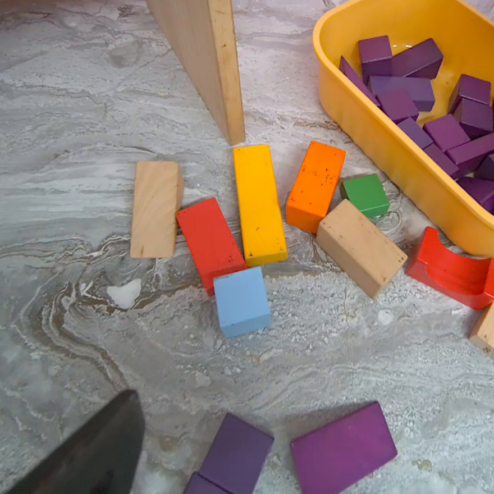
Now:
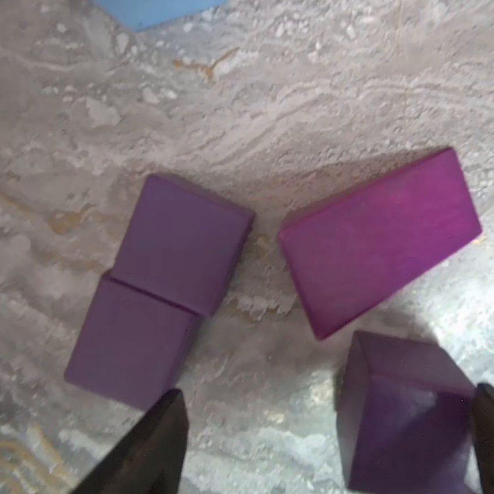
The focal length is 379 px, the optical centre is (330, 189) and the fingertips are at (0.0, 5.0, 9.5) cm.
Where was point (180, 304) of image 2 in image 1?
[233, 493]
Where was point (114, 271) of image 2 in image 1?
[199, 472]
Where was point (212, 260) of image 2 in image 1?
[252, 464]
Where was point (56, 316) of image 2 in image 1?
out of view
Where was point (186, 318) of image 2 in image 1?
out of view
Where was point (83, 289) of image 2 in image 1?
[169, 490]
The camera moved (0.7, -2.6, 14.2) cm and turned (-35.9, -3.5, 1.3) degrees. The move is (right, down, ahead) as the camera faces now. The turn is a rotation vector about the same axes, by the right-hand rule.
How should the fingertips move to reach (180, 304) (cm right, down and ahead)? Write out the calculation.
Same point in image 1: (233, 493)
Lens distortion: small
With the camera's turn undone = (233, 493) rotated by (35.9, 3.5, -1.3) degrees = (279, 208)
Parallax in x = 279 − 180 = 99 px
Pixels from centre = 279 − 330 = -51 px
Depth = (focal length × move right − pixels from centre × move ahead) / parallax = (379 × 0.7 − (-51) × 14.2) / 99 = (265.3 − (-724.2)) / 99 = 989.5 / 99 = 10.0 cm
Right of the camera = (x − centre x) × depth / focal length = (180 − 330) × 10.0 / 379 = -4.0 cm
Down from the camera = (y − centre y) × depth / focal length = (304 − 189) × 10.0 / 379 = 3.0 cm
Offset = (right, down, depth) − fingertips = (-4.0, 3.0, 10.0) − (0.0, 5.0, 9.5) = (-4.0, -2.0, 0.5) cm
If I closed now, would that point be between the fingertips? maybe
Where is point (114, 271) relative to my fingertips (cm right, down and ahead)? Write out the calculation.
Same point in image 1: (199, 472)
Lens distortion: small
With the camera's turn undone = (199, 472) rotated by (35.9, 3.5, -1.3) degrees = (251, 195)
Parallax in x = 251 − 114 = 137 px
Pixels from centre = 251 − 330 = -79 px
Depth = (focal length × move right − pixels from centre × move ahead) / parallax = (379 × 0.7 − (-79) × 14.2) / 137 = (265.3 − (-1121.8)) / 137 = 1387.1 / 137 = 10.1 cm
Right of the camera = (x − centre x) × depth / focal length = (114 − 330) × 10.1 / 379 = -5.8 cm
Down from the camera = (y − centre y) × depth / focal length = (271 − 189) × 10.1 / 379 = 2.2 cm
Offset = (right, down, depth) − fingertips = (-5.8, 2.2, 10.1) − (0.0, 5.0, 9.5) = (-5.8, -2.8, 0.6) cm
If I closed now, would that point be between the fingertips? no
